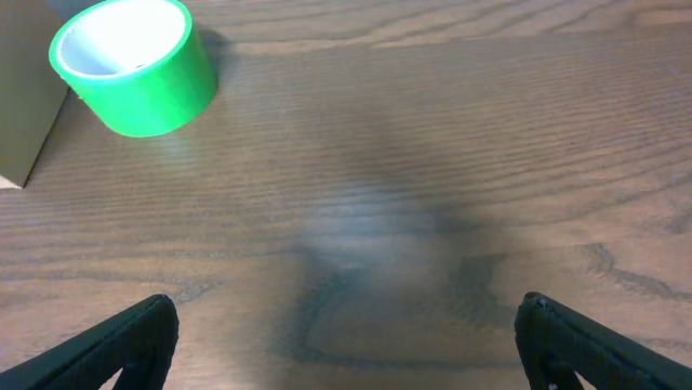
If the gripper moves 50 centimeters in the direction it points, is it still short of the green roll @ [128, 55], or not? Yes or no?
No.
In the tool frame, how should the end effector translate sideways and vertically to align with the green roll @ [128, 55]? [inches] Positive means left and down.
(7, -2)
